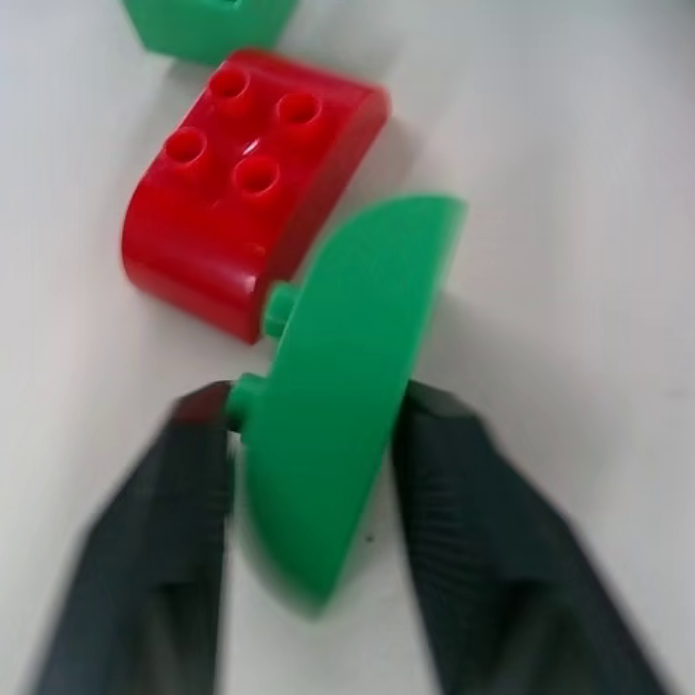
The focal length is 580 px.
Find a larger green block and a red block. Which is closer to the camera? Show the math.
Larger green block: at (193, 29), depth ≈ 12.9 cm
Red block: at (228, 210), depth ≈ 10.6 cm
Comparison: 10.6 < 12.9
Closer: red block
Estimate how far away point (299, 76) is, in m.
0.11
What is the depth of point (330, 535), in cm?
7.8
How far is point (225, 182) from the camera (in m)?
0.11
